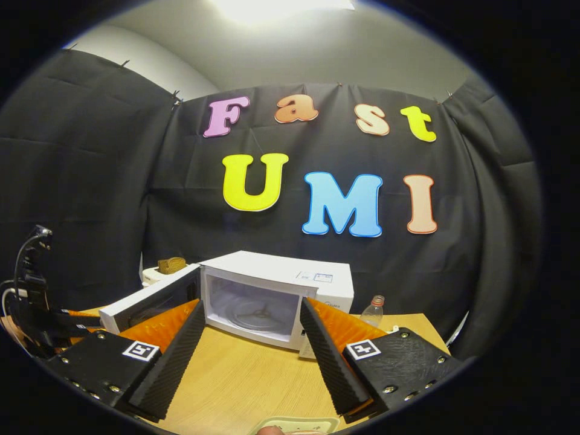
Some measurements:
more remote of the spot at pixel [243, 281] and the spot at pixel [142, 176]: the spot at pixel [142, 176]
the spot at pixel [142, 158]–the spot at pixel [281, 353] distance: 135.9 cm
sensor-to-spot at pixel [281, 353] distance: 39.8 cm
sensor-to-spot at pixel [280, 343] distance: 41.5 cm
